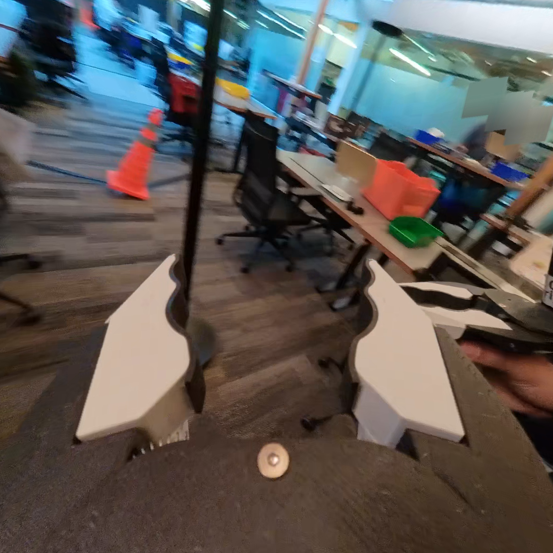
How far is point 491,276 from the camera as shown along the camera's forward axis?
165.4 centimetres

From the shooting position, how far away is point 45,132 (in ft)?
9.16

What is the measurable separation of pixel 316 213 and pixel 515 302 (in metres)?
3.26

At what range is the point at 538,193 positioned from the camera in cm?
217.9

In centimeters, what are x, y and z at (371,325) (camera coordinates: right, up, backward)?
(3.3, -1.7, -9.0)

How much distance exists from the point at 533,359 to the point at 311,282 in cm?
199.0

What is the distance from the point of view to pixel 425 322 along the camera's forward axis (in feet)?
0.29

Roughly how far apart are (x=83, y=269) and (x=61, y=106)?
3.29 metres

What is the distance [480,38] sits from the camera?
414.9 cm

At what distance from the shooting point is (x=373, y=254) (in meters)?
2.85

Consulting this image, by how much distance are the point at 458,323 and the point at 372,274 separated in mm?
149

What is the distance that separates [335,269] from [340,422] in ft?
8.17

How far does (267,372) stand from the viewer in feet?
4.72

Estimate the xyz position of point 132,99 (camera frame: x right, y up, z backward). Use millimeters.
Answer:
(-2504, 3078, -4688)

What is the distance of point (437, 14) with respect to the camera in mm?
4473

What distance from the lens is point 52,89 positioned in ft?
12.53

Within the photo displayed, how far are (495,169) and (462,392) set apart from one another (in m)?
3.59

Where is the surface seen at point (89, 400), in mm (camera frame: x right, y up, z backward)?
(-45, -30, -64)
